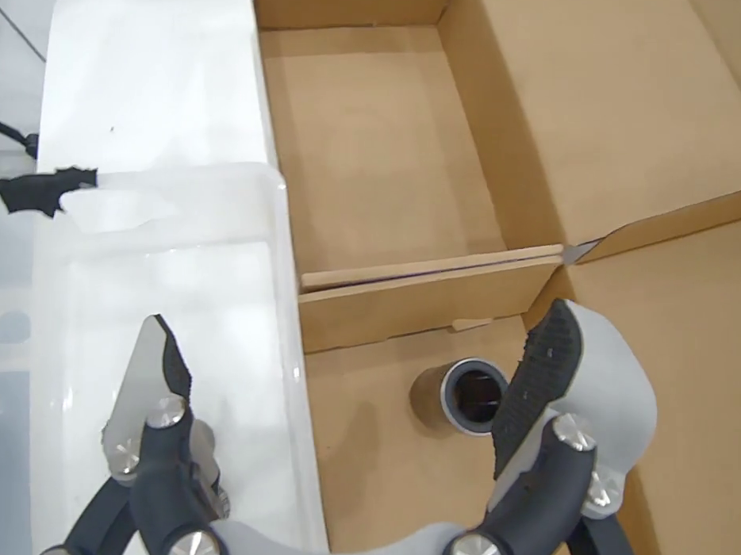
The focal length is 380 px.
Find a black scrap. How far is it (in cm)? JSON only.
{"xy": [42, 189], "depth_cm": 23.0}
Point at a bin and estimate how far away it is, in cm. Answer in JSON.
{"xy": [117, 281], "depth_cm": 31.3}
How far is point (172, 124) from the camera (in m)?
0.357
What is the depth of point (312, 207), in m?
0.346
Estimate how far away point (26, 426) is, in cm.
27.8
